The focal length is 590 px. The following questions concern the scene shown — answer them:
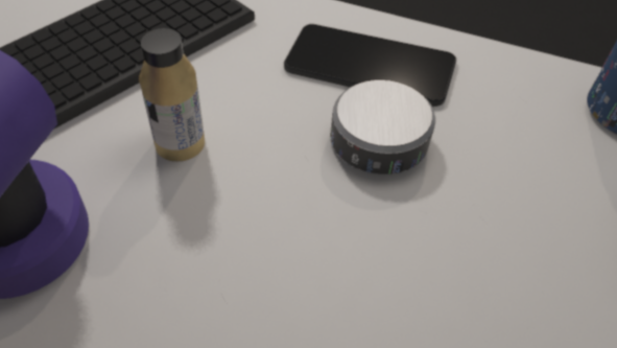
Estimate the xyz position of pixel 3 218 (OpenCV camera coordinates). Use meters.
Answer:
(-0.206, 0.030, 0.379)

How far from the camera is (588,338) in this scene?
1.360 feet

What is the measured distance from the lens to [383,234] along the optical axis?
0.46m

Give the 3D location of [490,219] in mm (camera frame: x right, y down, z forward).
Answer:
(141, 36, 476)

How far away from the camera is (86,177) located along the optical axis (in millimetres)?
486

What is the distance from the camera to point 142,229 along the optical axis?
1.490ft

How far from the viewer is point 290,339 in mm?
401

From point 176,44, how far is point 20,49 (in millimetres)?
236

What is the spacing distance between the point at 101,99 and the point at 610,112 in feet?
1.47

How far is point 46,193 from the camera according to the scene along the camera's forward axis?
429 mm

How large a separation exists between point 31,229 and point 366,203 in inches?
10.15

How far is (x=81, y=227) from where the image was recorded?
430 mm

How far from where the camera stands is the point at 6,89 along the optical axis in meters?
0.35

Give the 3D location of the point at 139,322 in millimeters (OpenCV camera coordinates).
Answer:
(-119, 105, 403)

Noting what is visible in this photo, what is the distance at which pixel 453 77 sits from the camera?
584mm

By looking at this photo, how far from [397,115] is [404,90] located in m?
0.03
